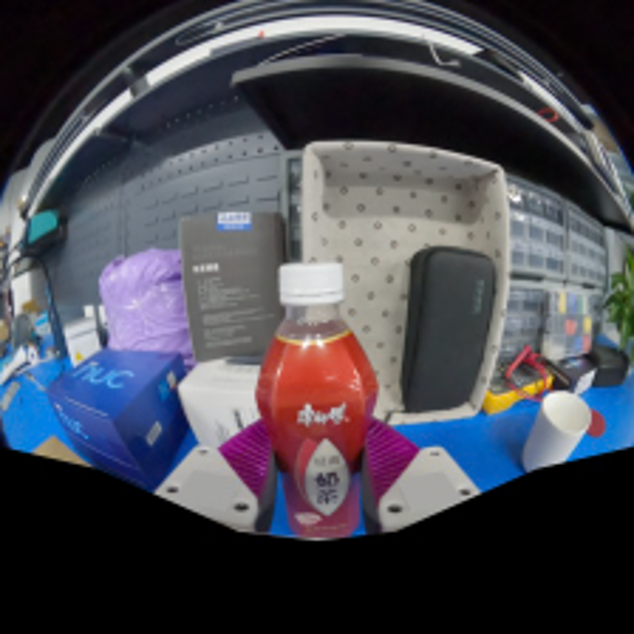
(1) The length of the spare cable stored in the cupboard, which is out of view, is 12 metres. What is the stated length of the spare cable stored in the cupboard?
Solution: 12 metres.
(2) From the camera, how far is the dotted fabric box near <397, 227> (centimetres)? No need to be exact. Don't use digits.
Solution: thirty-one centimetres
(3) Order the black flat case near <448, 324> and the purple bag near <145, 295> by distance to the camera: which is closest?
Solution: the black flat case
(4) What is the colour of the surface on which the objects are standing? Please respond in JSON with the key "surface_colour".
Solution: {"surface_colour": "blue"}
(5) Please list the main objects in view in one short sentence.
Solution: The view includes a bottle with a white cap, a purple bag, several boxes, a patterned fabric bin, a black case and a white cup.
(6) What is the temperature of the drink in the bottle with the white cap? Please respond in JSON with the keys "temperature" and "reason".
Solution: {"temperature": null, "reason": "The temperature of the drink cannot be determined from a photo."}
